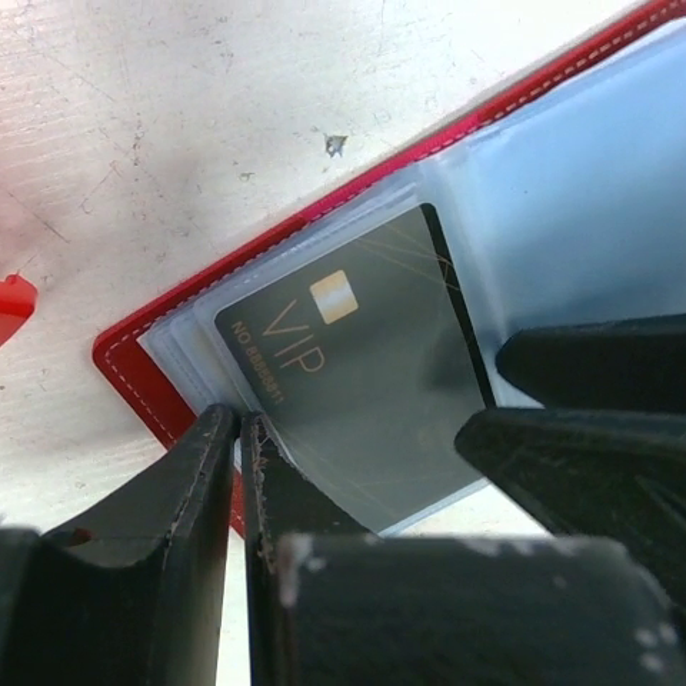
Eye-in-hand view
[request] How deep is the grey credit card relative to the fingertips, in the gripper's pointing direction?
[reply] about 1.6 centimeters
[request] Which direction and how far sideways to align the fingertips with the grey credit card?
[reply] right 2.8 centimeters
